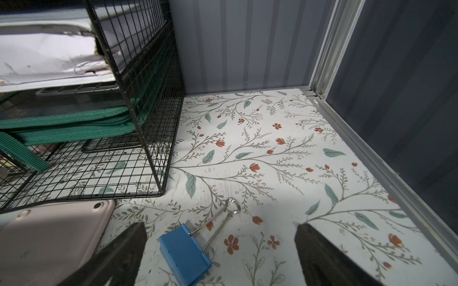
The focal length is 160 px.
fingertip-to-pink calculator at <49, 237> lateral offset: 192 mm to the left
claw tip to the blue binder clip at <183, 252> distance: 93 mm
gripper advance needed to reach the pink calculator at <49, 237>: 49 mm
